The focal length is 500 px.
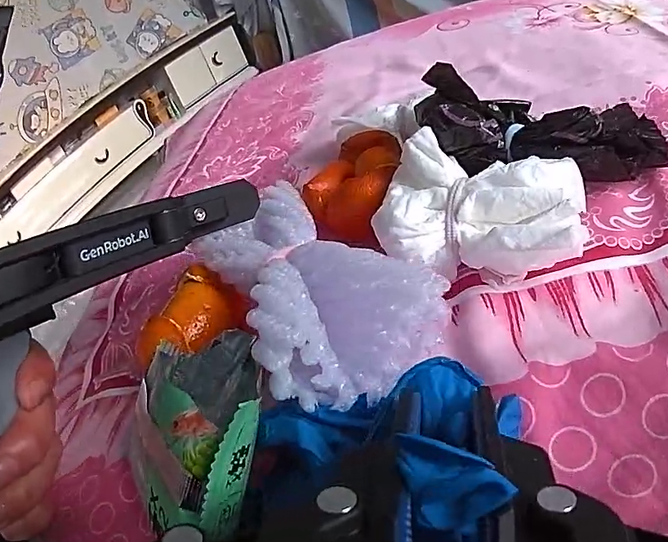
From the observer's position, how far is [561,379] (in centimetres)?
14.3

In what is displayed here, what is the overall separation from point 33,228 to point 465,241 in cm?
234.9

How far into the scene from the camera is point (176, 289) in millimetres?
222

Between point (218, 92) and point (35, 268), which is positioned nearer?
point (35, 268)

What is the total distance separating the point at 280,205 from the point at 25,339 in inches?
4.96

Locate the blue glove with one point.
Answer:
[438,446]

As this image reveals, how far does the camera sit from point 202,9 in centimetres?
254.9

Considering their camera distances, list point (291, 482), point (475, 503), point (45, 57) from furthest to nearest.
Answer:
point (45, 57) > point (291, 482) > point (475, 503)

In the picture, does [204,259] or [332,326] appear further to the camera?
[204,259]

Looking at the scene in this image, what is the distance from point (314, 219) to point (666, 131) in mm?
195

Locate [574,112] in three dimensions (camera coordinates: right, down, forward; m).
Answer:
(0.104, -0.072, 0.196)

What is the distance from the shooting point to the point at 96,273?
13.6 centimetres

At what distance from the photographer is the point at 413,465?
89 mm

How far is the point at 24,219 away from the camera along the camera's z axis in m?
1.976

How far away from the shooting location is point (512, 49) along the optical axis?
1.214ft

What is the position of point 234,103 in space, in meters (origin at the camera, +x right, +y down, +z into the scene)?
(-0.117, -0.184, 0.534)

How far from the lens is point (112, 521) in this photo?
0.168m

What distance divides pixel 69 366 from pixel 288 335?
0.702 ft
